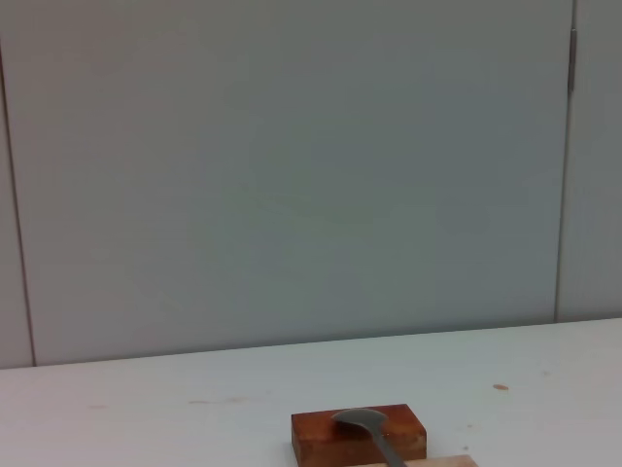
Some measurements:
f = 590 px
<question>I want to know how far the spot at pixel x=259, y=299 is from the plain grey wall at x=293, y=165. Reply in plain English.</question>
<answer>That's roughly 0.102 metres.</answer>
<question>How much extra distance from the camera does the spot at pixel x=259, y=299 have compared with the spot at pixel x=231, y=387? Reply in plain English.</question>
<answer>The spot at pixel x=259, y=299 is farther by 0.064 metres.</answer>
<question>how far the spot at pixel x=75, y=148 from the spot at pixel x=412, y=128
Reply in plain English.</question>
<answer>0.232 metres</answer>
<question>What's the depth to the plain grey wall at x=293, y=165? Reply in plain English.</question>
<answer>It's about 0.419 metres away.</answer>
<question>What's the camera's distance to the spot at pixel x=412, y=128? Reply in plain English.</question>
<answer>Somewhere near 0.428 metres.</answer>
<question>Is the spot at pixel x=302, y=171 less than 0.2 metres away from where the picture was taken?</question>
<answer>Nope.</answer>
